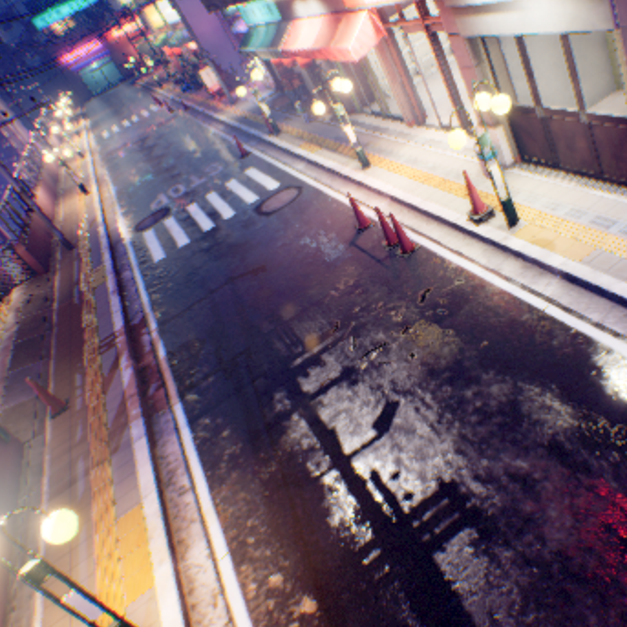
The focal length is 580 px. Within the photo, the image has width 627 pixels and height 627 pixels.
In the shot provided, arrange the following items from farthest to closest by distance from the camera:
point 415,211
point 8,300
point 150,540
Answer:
point 8,300, point 415,211, point 150,540

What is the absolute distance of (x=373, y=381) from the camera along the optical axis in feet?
27.4

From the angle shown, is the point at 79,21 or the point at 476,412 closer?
the point at 476,412

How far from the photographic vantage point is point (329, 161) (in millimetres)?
15989

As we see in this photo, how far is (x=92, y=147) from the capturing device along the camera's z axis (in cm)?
4094

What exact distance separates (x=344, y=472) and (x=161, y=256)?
11187 millimetres

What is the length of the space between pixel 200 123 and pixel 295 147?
1370 cm

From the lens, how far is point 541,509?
5575 millimetres

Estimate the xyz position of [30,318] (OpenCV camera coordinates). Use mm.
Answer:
(-7218, 92, 16688)

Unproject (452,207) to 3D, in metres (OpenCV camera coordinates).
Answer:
(2.66, -2.01, 10.69)

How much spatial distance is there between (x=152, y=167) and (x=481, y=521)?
80.7ft

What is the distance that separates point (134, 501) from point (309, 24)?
12659mm

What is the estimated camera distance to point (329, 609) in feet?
19.8

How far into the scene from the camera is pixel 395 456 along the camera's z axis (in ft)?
23.2

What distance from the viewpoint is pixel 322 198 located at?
14746mm

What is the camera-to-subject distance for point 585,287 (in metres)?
7.48

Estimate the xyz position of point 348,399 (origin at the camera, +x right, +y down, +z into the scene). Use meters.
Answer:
(0.54, 1.20, 8.33)

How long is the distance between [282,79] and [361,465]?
1834 centimetres

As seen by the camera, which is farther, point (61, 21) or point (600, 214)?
point (61, 21)

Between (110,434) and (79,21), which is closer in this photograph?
(110,434)

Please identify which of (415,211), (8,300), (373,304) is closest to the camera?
(373,304)

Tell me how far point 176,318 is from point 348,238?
412 cm

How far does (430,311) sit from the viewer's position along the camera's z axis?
8.93m
